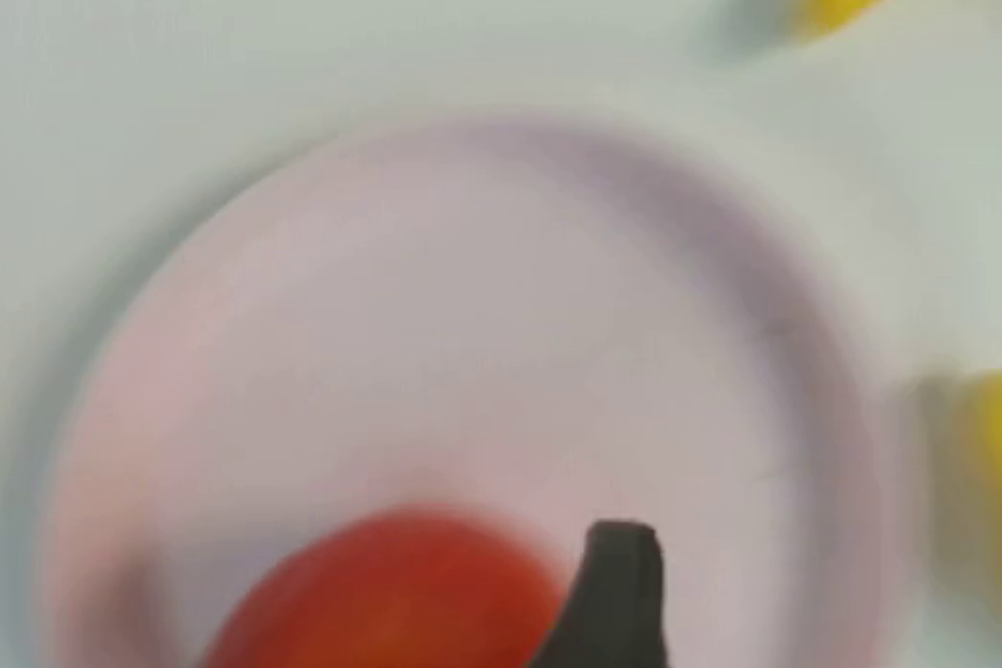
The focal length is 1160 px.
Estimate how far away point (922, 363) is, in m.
0.262
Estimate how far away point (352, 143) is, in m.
0.266
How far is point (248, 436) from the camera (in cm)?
28.1
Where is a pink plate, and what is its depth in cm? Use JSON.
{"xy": [521, 315], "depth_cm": 27.1}
